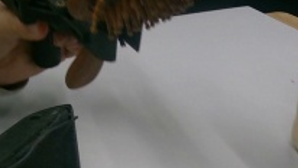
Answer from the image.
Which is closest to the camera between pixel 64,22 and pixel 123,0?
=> Pixel 123,0
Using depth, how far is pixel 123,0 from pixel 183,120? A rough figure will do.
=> About 20 cm
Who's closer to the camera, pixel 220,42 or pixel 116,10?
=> Pixel 116,10
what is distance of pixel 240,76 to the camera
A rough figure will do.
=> About 40 cm
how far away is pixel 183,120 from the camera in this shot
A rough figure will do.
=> About 33 cm
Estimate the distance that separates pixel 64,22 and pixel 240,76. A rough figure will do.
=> About 26 cm
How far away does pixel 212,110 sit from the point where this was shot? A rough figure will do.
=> About 34 cm
